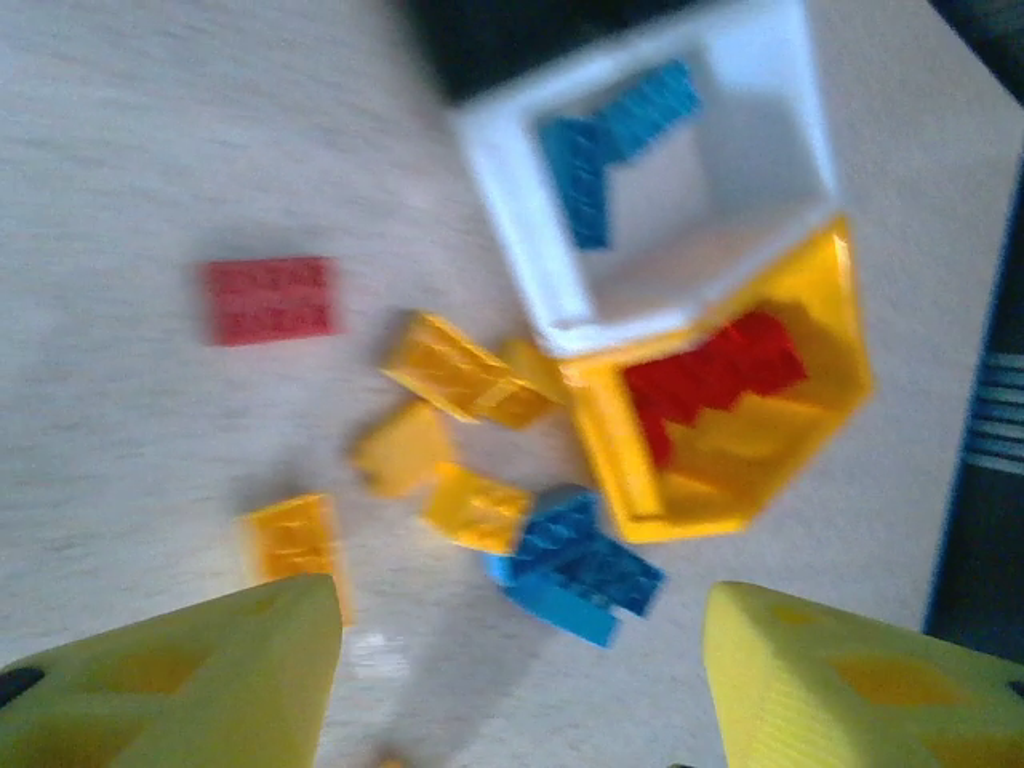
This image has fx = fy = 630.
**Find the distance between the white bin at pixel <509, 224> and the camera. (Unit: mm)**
approximately 279 mm

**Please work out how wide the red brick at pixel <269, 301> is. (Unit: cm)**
approximately 3.2 cm

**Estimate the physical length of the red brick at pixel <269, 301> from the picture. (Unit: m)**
approximately 0.054 m

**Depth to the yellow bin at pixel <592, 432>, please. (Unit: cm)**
approximately 32.1 cm

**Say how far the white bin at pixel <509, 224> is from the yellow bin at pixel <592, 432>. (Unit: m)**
approximately 0.114 m

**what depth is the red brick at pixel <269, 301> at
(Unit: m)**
approximately 0.241 m

